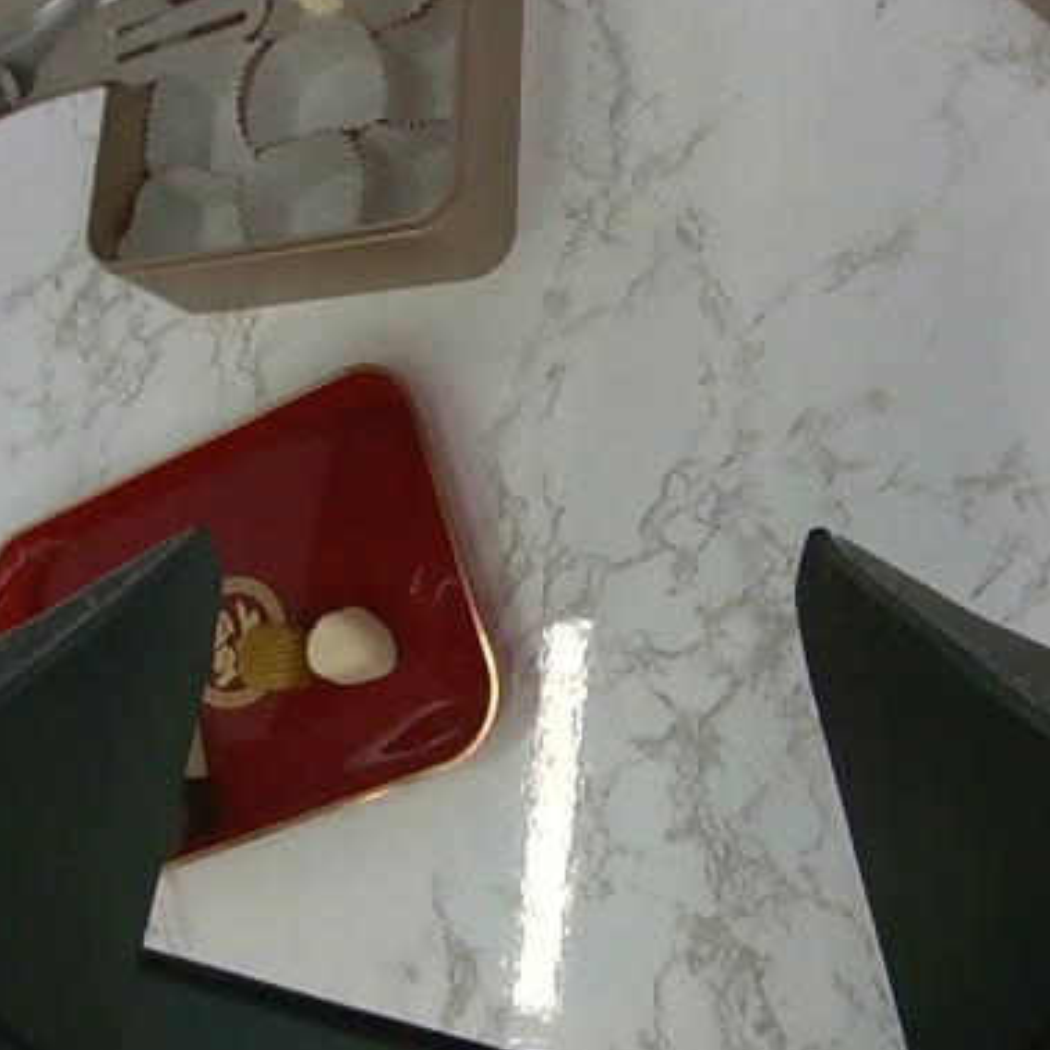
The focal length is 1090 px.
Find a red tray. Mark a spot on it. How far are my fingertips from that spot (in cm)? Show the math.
Where the fingertips would meet: pixel (502, 561), depth: about 14.9 cm
Red tray: pixel (314, 497), depth: about 46.6 cm
Ahead = object depth - fingertip depth = 46.6 - 14.9 = 31.7 cm
Right of the fingertips: about -8.5 cm
Down from the fingertips: about 1.7 cm
Total distance = sqrt(ahead^2 + right^2 + down^2) = sqrt(31.7^2 + (-8.5)^2 + 1.7^2) = 32.9 cm
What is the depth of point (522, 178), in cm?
46.9
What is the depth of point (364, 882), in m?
0.42
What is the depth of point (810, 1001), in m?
0.35
